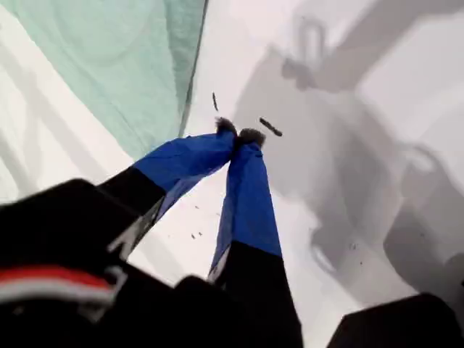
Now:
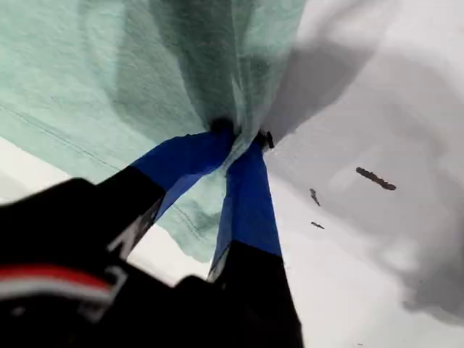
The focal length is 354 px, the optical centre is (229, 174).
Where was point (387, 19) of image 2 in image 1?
out of view
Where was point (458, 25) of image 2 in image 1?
out of view
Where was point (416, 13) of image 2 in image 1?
out of view
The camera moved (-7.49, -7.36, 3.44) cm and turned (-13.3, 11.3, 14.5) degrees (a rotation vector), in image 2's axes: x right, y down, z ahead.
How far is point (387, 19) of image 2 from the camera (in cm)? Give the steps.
Match in image 1: out of view, so can't triangulate
Depth by eye ≈ 10.0 cm
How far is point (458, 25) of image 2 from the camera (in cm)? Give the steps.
Match in image 1: out of view, so can't triangulate
Depth by eye ≈ 9.4 cm
